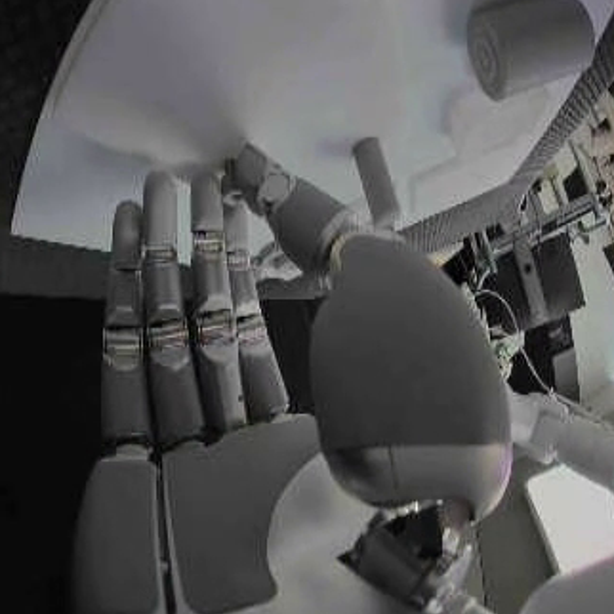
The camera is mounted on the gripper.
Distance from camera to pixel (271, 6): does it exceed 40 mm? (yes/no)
Yes
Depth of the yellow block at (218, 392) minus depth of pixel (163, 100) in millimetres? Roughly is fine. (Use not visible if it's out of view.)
not visible
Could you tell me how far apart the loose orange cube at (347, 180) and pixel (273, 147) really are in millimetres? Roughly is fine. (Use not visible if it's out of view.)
not visible
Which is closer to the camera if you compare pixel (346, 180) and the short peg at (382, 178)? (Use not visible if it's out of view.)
The short peg at (382, 178)
